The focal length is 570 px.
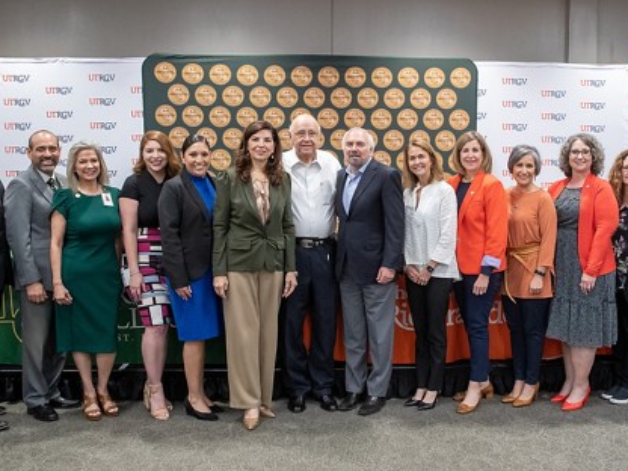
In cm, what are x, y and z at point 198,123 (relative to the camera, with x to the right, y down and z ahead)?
(-106, -105, 541)

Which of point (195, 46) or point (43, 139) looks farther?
point (195, 46)

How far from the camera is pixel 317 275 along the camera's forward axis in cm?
319

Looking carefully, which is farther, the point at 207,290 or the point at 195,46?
the point at 195,46

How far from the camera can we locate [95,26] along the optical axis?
583 centimetres

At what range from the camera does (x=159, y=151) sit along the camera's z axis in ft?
10.3

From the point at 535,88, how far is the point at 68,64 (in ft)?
14.7

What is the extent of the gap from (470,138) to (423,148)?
0.92 feet

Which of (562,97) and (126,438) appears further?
(562,97)

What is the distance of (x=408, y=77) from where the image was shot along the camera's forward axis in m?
5.40

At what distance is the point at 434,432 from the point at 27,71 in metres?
4.92

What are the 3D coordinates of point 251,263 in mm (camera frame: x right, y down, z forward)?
(-319, 144, 2986)

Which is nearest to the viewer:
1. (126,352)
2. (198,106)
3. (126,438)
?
(126,438)

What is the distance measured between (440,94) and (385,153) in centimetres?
76

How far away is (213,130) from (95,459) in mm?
3371

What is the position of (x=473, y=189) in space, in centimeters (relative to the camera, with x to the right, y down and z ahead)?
(88, -25, 311)

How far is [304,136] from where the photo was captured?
3106mm

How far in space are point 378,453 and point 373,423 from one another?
37cm

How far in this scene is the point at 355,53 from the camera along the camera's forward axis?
229 inches

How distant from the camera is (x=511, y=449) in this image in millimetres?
2691

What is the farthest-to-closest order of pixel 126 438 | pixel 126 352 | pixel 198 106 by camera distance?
1. pixel 198 106
2. pixel 126 352
3. pixel 126 438

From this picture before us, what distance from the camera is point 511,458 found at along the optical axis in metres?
2.60

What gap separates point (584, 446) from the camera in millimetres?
2696
